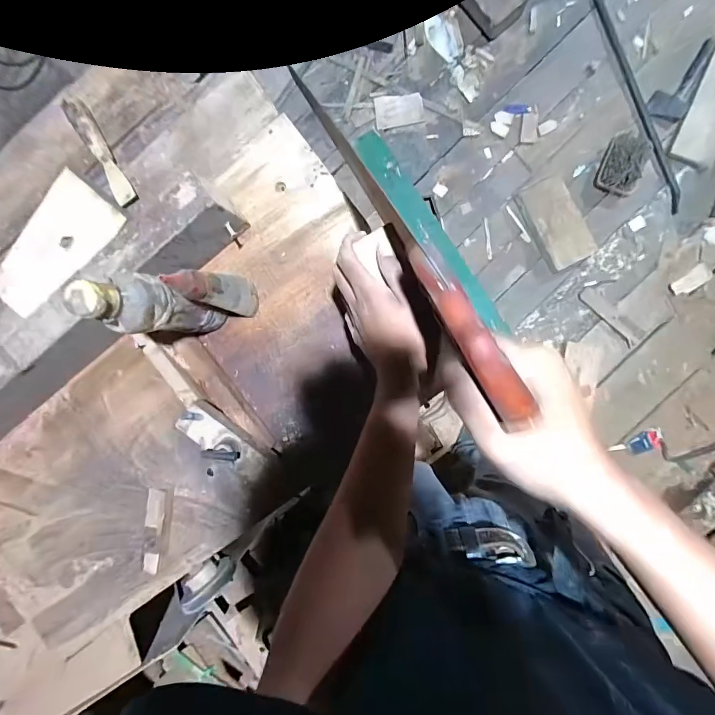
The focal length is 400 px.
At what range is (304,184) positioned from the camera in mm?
512

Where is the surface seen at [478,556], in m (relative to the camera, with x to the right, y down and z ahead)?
(0.115, 0.189, 0.378)

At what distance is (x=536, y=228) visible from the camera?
1372 mm

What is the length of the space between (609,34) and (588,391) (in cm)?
124.5

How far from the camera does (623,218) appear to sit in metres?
1.392

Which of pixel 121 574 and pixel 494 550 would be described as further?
pixel 121 574

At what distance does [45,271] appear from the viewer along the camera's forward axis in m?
0.512

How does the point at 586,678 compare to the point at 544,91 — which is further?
the point at 544,91

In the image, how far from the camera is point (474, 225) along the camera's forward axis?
140.1 centimetres

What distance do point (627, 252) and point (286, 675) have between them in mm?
1634

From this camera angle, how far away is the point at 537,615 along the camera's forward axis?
0.293 meters

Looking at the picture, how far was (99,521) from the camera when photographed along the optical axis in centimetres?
59.0

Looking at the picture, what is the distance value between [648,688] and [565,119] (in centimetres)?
162.5

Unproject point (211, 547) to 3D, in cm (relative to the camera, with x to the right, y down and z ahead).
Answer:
(-21.5, 28.1, 58.7)

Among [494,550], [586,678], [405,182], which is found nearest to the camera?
[586,678]

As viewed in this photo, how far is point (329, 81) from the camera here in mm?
1388

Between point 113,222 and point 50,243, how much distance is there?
83 millimetres

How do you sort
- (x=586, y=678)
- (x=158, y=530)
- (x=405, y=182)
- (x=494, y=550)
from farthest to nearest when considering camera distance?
(x=405, y=182)
(x=158, y=530)
(x=494, y=550)
(x=586, y=678)

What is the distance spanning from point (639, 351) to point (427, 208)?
0.911 metres

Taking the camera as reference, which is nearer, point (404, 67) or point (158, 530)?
point (158, 530)

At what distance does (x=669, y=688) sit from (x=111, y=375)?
0.652 m

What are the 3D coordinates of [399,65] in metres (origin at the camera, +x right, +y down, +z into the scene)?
(0.146, -1.015, 1.382)

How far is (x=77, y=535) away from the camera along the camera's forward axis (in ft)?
1.961
